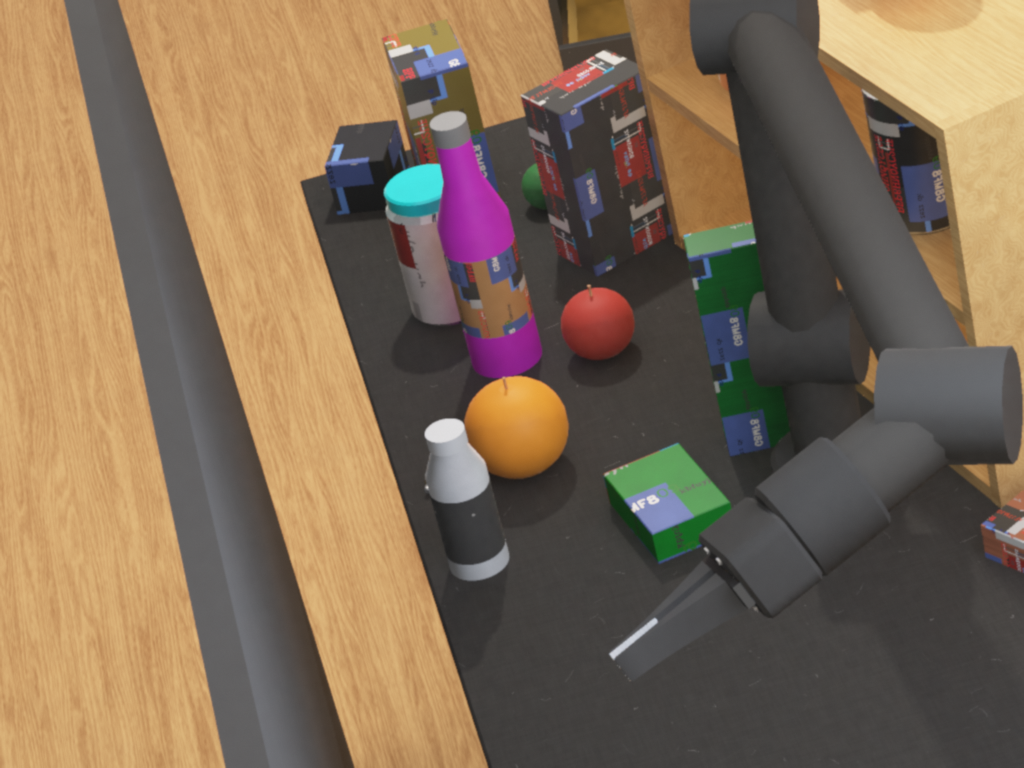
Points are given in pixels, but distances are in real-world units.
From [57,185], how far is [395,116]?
49.8 cm

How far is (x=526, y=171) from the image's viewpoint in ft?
9.438

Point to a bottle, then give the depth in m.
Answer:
[464, 503], 2.413 m

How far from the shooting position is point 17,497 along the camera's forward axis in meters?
3.974

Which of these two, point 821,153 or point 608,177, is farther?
point 608,177

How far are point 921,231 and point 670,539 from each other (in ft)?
0.973

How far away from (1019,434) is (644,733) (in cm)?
44.7

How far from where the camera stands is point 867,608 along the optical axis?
7.635 feet

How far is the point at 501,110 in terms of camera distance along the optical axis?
4.536 metres

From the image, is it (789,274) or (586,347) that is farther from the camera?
(586,347)

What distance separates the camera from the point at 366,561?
3.711 m

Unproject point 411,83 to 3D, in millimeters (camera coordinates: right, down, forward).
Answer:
(-88, -264, 2824)

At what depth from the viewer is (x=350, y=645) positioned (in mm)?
3586

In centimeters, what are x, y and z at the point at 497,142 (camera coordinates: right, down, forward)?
(-1.4, -22.6, 300.9)

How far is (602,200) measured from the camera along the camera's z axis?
2.748 m

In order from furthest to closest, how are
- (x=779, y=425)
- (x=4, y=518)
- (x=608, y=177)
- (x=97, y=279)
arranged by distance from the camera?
(x=97, y=279), (x=4, y=518), (x=608, y=177), (x=779, y=425)

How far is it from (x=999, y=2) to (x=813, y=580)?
24.91 inches

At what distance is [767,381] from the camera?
2379 millimetres
